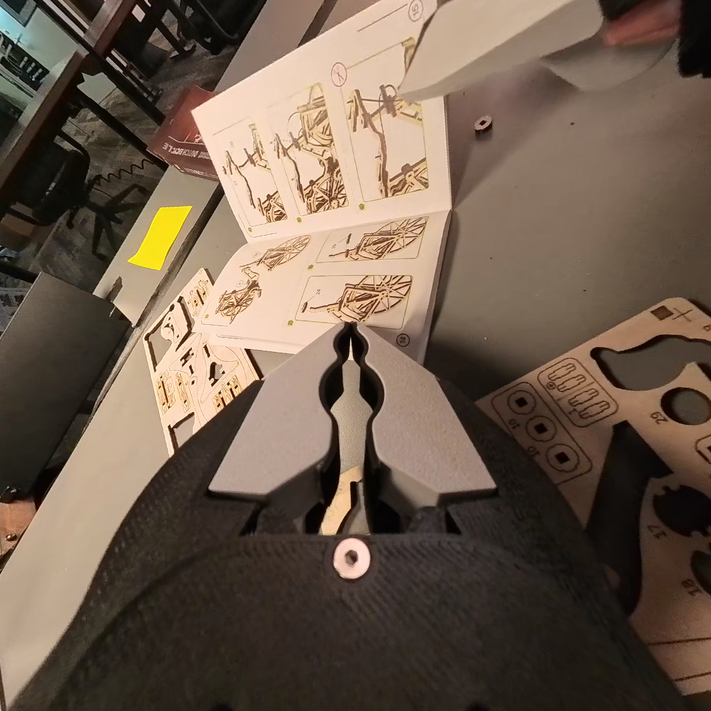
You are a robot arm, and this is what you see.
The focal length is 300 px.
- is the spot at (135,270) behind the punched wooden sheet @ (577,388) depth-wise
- yes
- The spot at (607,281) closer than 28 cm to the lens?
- yes
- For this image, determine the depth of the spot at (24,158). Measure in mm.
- 1404 mm
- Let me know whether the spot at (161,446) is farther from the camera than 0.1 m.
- yes
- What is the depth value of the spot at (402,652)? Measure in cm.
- 4.1 cm
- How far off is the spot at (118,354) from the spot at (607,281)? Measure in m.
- 0.448 m
